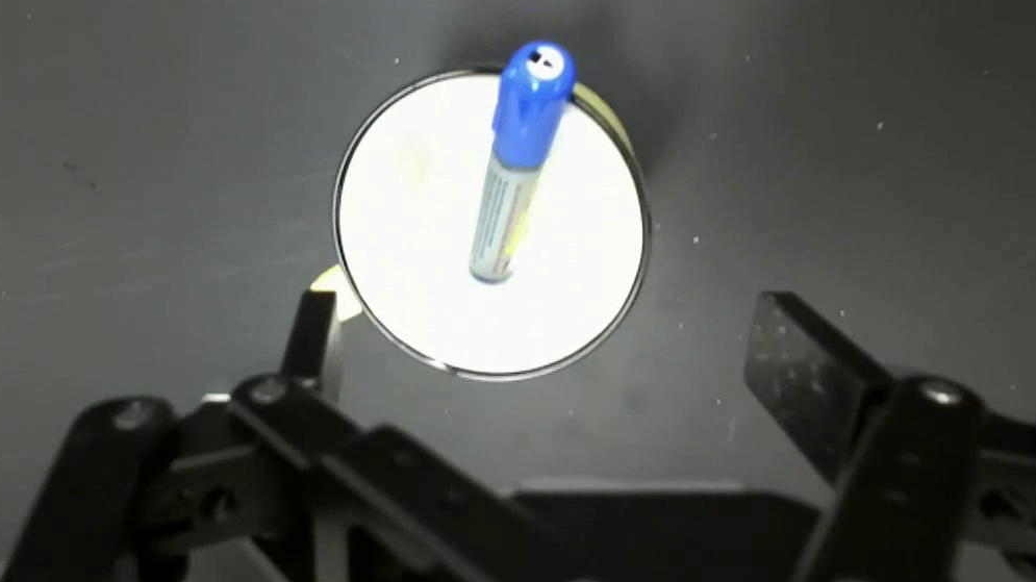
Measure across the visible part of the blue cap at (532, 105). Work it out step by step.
True span ≈ 1.7 cm
Opposite edges: (498, 93), (560, 116)
Apparent span = √((560 − 498)² + (116 − 93)²) = 66 px
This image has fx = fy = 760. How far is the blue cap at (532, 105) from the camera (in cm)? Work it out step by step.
Depth = focal length × true span ÷ apparent span = 760 × 1.7 ÷ 66 = 19.6 cm
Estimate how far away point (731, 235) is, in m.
0.29
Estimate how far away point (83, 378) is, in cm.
40.2
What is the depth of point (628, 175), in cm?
21.3
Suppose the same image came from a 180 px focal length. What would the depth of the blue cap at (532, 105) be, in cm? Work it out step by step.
Depth = focal length × true span ÷ apparent span = 180 × 1.7 ÷ 66 = 4.6 cm
